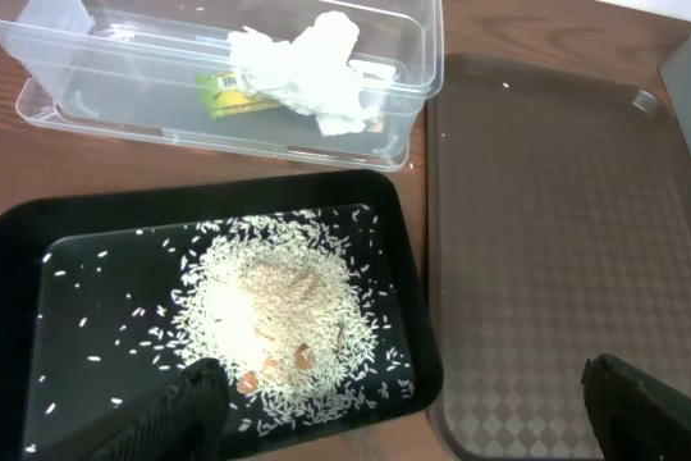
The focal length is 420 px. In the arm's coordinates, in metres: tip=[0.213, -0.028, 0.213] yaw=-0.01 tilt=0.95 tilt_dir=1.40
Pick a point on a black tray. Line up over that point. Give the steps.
Black tray: pixel (63, 224)
Where the gripper would land: (333, 422)
Gap right in the image ≈ -0.203 m
Gap up in the image ≈ 0.124 m
Image right, in the arm's axes = (cos(yaw), sin(yaw)) = (cos(-0.01), sin(-0.01)) = (1.000, -0.010)
Image up, in the arm's axes = (-sin(yaw), cos(yaw)) = (0.010, 1.000)
Move = gap right × image right + gap up × image up = -0.203 × (1.000, -0.010) + 0.124 × (0.010, 1.000) = (-0.202, 0.126) m
Goal = tip + move = (0.213, -0.028) + (-0.202, 0.126) = (0.011, 0.098) m
Length of the move = √((-0.202)² + 0.126²) = 0.238 m
Lined up before moving (within 0.02 m)? 0.238 ≥ 0.02, so no
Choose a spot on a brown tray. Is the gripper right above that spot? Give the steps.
Brown tray: pixel (575, 258)
Where the gripper would land: (333, 422)
Gap right in the image ≈ 0.211 m
Gap up in the image ≈ 0.142 m
Image right, in the arm's axes = (cos(yaw), sin(yaw)) = (cos(-0.01), sin(-0.01)) = (1.000, -0.010)
Image up, in the arm's axes = (-sin(yaw), cos(yaw)) = (0.010, 1.000)
Move = gap right × image right + gap up × image up = 0.211 × (1.000, -0.010) + 0.142 × (0.010, 1.000) = (0.212, 0.140) m
Goal = tip + move = (0.213, -0.028) + (0.212, 0.140) = (0.425, 0.112) m
Length of the move = √(0.212² + 0.140²) = 0.254 m
Lined up (within 0.02 m)? 0.254 ≥ 0.02, so no
